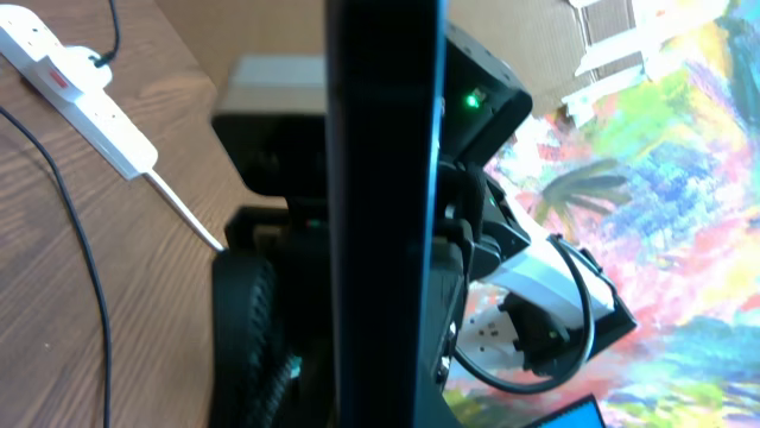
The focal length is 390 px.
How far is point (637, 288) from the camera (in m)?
1.208
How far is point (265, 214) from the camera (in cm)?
16.2
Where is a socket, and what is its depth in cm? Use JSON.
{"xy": [56, 67], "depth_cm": 39.5}
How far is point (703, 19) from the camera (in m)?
0.812
